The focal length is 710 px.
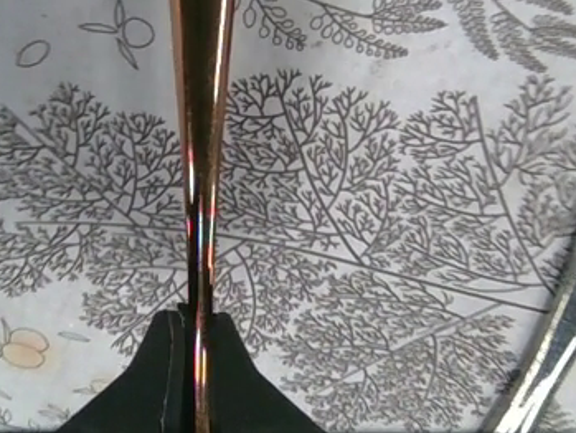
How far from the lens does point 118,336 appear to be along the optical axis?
0.17 metres

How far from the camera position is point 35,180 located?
143 millimetres

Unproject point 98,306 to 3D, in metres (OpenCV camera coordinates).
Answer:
(-0.045, 0.021, 0.165)

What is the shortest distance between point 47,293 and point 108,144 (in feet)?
0.15

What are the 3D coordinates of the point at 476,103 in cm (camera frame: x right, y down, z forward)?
(3.4, -2.1, 13.7)

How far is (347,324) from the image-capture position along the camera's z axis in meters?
0.17

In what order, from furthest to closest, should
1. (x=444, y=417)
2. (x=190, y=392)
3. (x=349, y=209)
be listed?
(x=444, y=417) → (x=349, y=209) → (x=190, y=392)

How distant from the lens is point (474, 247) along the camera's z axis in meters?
0.16

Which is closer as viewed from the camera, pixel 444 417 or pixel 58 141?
pixel 58 141

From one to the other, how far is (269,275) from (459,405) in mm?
68

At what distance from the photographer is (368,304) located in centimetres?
16.7

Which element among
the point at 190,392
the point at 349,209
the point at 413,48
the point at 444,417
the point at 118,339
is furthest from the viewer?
the point at 444,417

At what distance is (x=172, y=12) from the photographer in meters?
0.09

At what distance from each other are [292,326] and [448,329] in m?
0.04

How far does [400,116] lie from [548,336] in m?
0.07

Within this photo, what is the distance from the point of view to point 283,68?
130mm

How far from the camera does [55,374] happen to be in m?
0.18

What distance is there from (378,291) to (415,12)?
0.214 ft

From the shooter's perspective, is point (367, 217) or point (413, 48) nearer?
point (413, 48)

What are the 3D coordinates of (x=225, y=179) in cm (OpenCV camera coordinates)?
(-1.3, -0.7, 14.4)

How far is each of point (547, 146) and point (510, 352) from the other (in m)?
0.06

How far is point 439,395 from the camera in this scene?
188mm

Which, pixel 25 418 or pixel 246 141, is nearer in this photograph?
pixel 246 141
